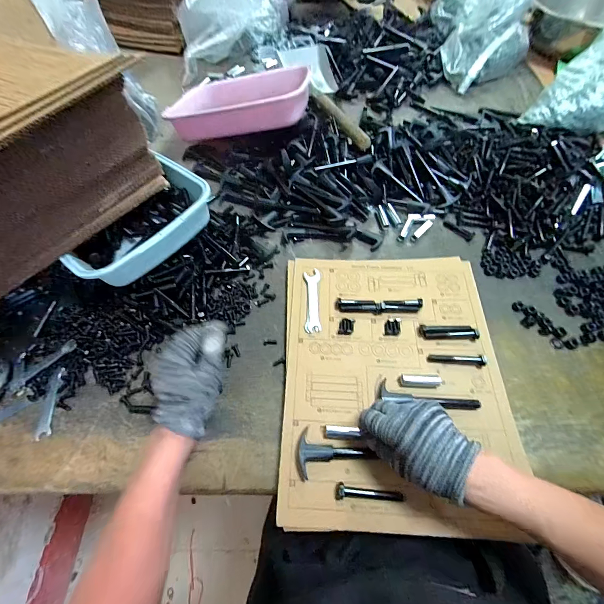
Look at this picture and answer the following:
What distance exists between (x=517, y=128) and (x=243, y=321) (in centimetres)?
75.6

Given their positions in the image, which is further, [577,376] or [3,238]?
[577,376]

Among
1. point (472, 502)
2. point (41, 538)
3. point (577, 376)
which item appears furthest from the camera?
point (41, 538)

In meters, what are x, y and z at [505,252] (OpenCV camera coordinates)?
(0.364, -0.088, 0.528)

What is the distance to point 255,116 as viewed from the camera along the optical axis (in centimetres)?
64.7

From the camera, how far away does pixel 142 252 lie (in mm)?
417

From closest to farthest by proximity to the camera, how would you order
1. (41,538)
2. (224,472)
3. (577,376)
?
(224,472) < (577,376) < (41,538)

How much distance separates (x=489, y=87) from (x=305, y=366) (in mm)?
949

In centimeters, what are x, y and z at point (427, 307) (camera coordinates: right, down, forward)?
(19.9, 0.9, 47.0)

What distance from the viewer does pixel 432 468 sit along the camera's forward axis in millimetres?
286

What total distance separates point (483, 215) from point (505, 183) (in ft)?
0.248

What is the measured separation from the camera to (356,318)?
0.461 m

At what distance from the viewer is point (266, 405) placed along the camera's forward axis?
0.418 metres

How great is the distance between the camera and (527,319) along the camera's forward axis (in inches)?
18.64

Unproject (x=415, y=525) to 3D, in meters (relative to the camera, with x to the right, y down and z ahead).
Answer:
(0.128, 0.251, 0.332)

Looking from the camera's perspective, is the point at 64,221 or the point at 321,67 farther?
the point at 321,67

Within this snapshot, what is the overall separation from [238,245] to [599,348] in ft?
1.950

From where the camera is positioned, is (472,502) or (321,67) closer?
(472,502)

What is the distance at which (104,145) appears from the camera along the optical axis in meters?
0.400

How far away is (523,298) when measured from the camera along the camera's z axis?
1.629 ft

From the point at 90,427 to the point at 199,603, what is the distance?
0.831 metres

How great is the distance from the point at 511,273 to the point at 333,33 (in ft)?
3.002

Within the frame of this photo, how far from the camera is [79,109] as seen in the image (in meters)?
0.362
